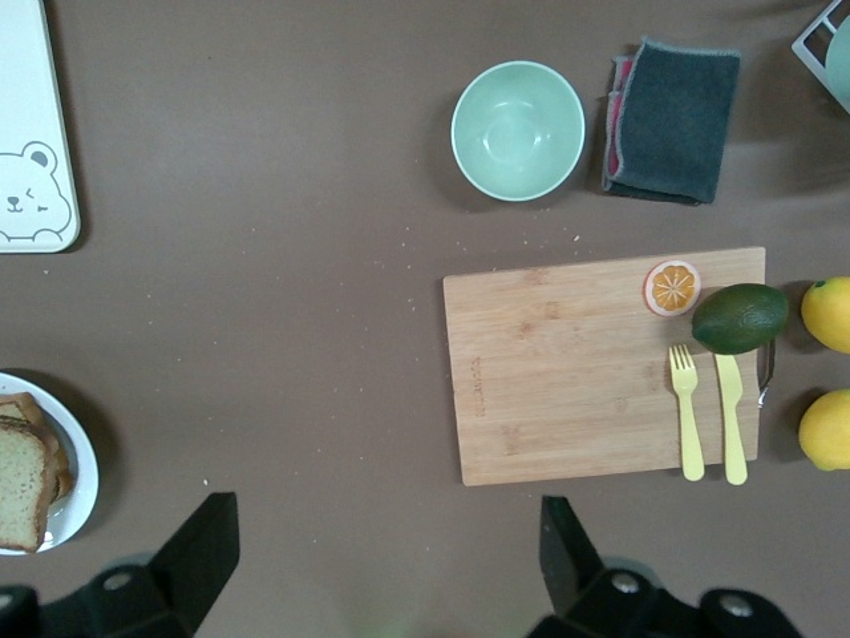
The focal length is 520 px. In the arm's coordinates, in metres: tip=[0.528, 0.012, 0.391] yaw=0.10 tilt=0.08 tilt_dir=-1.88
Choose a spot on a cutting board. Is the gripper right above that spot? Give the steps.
Cutting board: pixel (565, 395)
Going straight down, the gripper lands at: (426, 306)
Error right in the image: about 0.149 m
Error up in the image: about -0.095 m
Image right, in the arm's axes = (cos(yaw), sin(yaw)) = (cos(0.10), sin(0.10)) = (0.995, 0.100)
Image up, in the arm's axes = (-sin(yaw), cos(yaw)) = (-0.100, 0.995)
Move = error right * image right + error up * image up = 0.149 * (0.995, 0.100) + (-0.095) * (-0.100, 0.995) = (0.158, -0.080) m
New position = tip + move = (0.528, 0.012) + (0.158, -0.080) = (0.686, -0.068) m
Length of the move = sqrt(0.158^2 + (-0.080)^2) = 0.177 m
Lined up (within 0.02 m)? 0.177 >= 0.02, so no
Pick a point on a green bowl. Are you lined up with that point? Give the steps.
Green bowl: pixel (518, 122)
Going straight down, the gripper lands at: (426, 306)
Error right in the image: about 0.091 m
Error up in the image: about 0.182 m
Image right, in the arm's axes = (cos(yaw), sin(yaw)) = (cos(0.10), sin(0.10)) = (0.995, 0.100)
Image up, in the arm's axes = (-sin(yaw), cos(yaw)) = (-0.100, 0.995)
Move = error right * image right + error up * image up = 0.091 * (0.995, 0.100) + 0.182 * (-0.100, 0.995) = (0.072, 0.190) m
New position = tip + move = (0.528, 0.012) + (0.072, 0.190) = (0.600, 0.202) m
Length of the move = sqrt(0.072^2 + 0.190^2) = 0.203 m
Lined up (within 0.02 m)? 0.203 >= 0.02, so no
